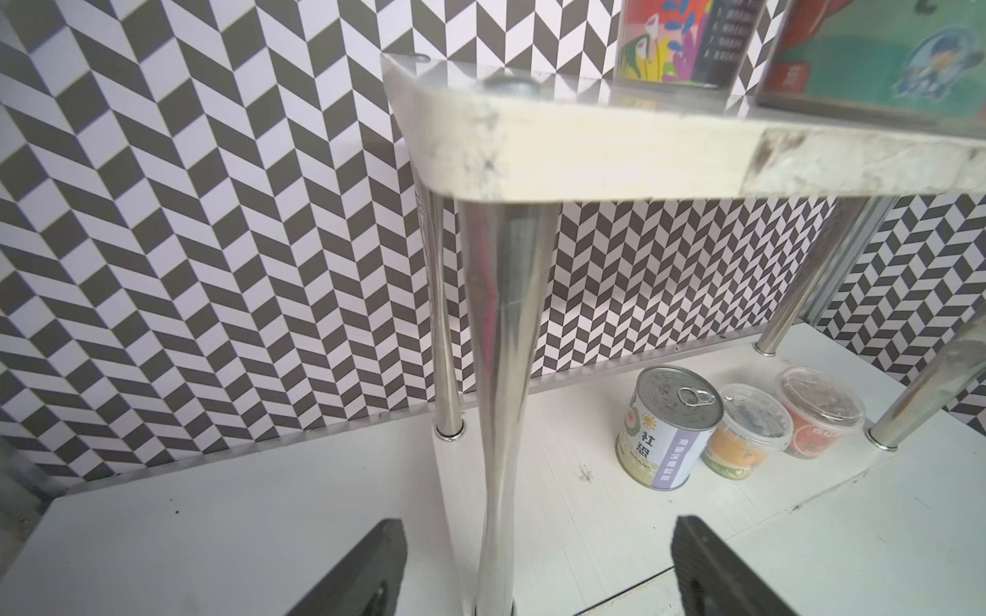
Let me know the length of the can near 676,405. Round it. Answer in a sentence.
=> It's 0.11 m long.
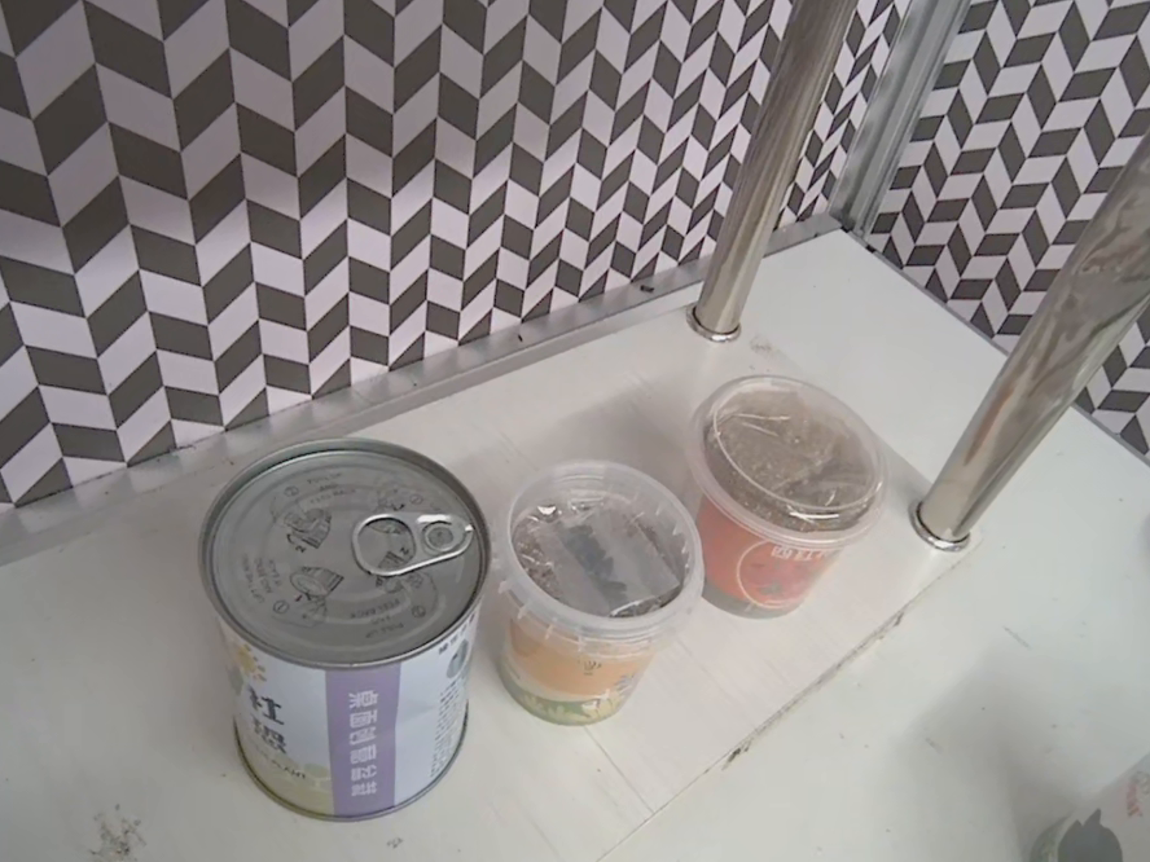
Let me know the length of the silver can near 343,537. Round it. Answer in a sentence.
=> It's 0.11 m long.
